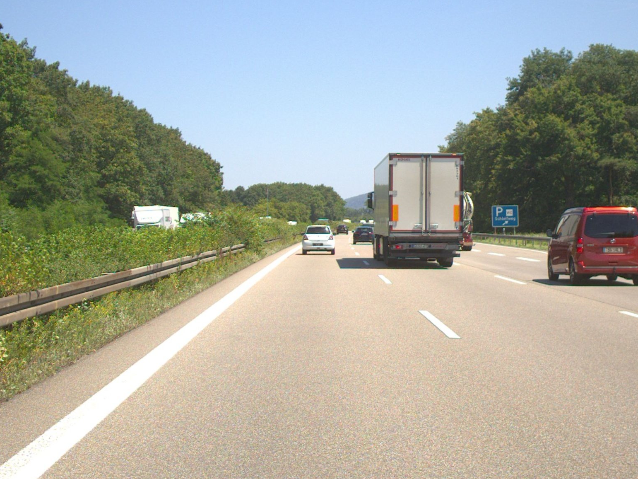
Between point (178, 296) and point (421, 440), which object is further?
point (178, 296)

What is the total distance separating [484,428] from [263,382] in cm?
344

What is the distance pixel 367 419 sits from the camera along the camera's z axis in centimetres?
1100

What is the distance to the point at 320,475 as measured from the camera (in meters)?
8.73

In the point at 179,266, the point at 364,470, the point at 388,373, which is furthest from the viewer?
the point at 179,266

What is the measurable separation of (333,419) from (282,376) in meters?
3.18

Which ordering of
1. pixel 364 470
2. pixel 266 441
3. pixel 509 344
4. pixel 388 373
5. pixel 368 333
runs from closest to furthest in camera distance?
1. pixel 364 470
2. pixel 266 441
3. pixel 388 373
4. pixel 509 344
5. pixel 368 333

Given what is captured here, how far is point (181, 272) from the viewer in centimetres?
3177

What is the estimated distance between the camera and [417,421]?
10.9 m

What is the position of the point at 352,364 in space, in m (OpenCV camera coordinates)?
(0.37, 1.34, 15.24)

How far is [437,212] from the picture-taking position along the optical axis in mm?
48172

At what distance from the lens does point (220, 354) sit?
53.4 ft

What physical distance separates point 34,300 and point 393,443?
718 centimetres

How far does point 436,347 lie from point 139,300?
675 centimetres

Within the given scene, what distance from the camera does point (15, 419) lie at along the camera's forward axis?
35.7ft

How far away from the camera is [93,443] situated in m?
9.85

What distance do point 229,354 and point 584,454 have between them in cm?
735

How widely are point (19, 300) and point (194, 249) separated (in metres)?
18.7

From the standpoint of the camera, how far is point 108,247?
86.8 feet

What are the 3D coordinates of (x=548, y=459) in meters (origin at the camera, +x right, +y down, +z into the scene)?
(1.48, 1.41, 9.16)

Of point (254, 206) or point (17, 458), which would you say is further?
point (254, 206)

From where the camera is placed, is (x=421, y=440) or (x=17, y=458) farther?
(x=421, y=440)

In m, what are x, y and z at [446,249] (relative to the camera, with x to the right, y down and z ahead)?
(4.45, 0.34, 49.42)
